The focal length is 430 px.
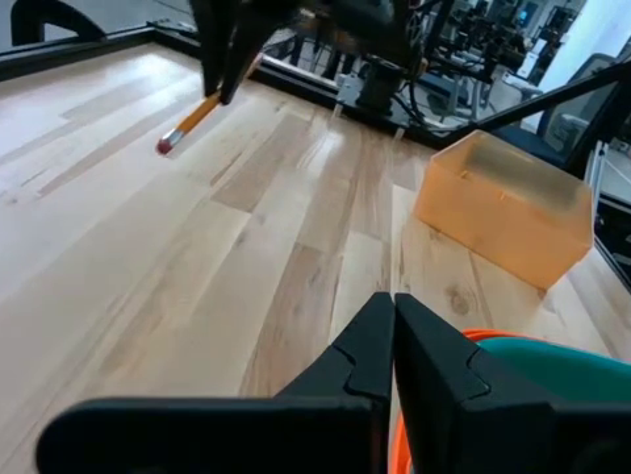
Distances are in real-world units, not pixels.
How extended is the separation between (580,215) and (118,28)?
0.693m

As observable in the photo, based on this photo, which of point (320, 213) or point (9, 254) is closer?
point (9, 254)

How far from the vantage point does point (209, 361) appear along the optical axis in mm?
248

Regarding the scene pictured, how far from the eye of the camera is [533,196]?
60.0 cm

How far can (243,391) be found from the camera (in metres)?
0.239

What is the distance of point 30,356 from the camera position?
0.225 m

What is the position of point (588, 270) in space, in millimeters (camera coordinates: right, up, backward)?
(343, -42, -500)

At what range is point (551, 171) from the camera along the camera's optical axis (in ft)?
1.948

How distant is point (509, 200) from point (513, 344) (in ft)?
0.876

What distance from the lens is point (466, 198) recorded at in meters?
0.434

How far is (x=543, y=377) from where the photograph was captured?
18.0cm

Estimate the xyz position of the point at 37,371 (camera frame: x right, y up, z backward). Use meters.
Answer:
(-0.134, -0.066, -0.220)

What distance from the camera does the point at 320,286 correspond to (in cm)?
32.3

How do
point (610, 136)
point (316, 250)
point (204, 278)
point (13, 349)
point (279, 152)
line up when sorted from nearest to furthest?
point (13, 349) < point (204, 278) < point (316, 250) < point (279, 152) < point (610, 136)

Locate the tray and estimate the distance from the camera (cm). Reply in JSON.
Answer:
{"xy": [504, 208], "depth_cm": 41.7}

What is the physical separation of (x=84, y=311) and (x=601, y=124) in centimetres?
73.9

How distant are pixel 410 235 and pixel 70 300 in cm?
30.0
